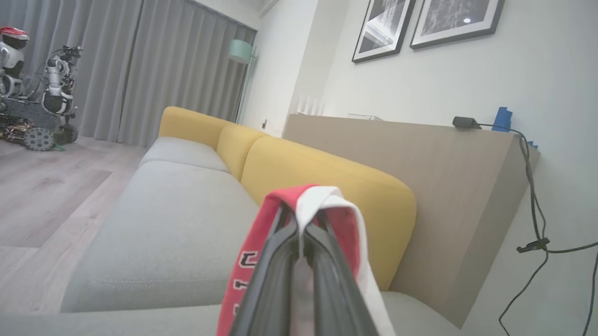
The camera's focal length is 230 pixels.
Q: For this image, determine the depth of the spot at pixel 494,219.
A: 67.9 cm
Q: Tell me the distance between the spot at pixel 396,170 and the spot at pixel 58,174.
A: 219.0 cm
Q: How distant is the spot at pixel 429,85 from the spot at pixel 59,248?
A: 183.6 cm
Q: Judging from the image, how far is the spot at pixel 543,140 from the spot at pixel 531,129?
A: 5.3 cm
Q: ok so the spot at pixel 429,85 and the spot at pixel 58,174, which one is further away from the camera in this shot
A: The spot at pixel 58,174
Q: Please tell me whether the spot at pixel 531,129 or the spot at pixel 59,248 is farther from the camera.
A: The spot at pixel 59,248
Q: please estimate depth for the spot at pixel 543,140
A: 72.1 cm
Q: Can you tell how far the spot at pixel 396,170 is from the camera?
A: 90.5 cm
